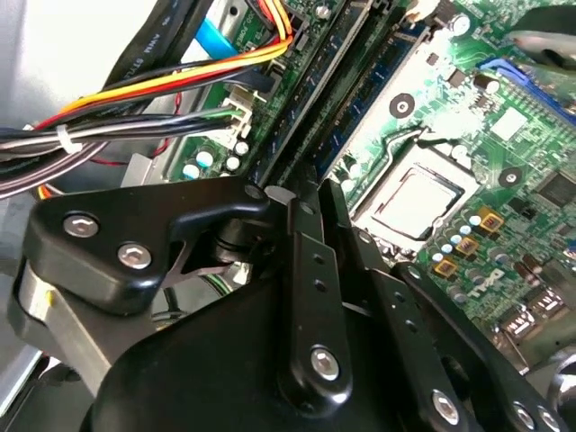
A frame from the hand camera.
the point at (312, 217) depth (from camera): 0.12 m
depth at the point at (320, 388): 0.06 m
depth to the point at (80, 106): 0.11 m
sensor-to-point at (445, 282) distance: 0.23 m
